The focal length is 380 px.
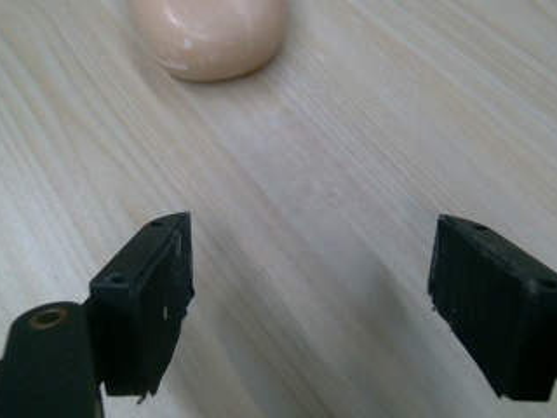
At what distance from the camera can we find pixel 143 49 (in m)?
0.148

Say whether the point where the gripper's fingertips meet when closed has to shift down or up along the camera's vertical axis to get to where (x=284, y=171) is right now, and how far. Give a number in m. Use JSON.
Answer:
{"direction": "up", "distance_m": 0.019}

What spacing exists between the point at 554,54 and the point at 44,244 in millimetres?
201

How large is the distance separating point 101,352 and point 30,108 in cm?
11.4

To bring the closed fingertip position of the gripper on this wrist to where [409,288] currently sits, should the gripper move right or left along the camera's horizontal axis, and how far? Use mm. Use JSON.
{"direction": "right", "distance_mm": 35}

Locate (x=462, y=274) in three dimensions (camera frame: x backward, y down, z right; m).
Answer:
(-0.079, 0.014, 0.038)

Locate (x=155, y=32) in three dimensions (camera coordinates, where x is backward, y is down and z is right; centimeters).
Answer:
(-12.5, -5.9, -4.1)

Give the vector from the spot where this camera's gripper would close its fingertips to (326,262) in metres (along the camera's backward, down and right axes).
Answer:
(-0.011, 0.011, 0.008)

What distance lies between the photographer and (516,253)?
7.1 centimetres

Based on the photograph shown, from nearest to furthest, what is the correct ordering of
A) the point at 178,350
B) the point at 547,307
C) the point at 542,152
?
the point at 547,307 → the point at 178,350 → the point at 542,152

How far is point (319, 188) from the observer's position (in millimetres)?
131

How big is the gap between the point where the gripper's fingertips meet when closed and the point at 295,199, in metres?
0.019

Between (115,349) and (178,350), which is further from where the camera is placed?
(178,350)

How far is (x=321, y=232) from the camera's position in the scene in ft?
0.414

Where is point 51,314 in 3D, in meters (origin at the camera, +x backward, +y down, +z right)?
(-0.062, 0.018, -0.038)

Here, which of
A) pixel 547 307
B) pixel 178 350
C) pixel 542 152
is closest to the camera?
pixel 547 307

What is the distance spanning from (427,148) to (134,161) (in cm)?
10.4

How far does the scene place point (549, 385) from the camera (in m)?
0.065

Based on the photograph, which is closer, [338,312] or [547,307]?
[547,307]

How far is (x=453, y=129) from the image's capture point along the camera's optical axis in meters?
0.139

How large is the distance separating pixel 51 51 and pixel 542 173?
190mm

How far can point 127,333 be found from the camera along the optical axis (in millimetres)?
64

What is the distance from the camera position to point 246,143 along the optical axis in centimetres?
13.5

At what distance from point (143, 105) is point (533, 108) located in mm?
145

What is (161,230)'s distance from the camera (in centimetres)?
8.3

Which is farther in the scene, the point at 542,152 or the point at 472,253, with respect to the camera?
the point at 542,152

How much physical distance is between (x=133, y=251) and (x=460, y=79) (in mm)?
135
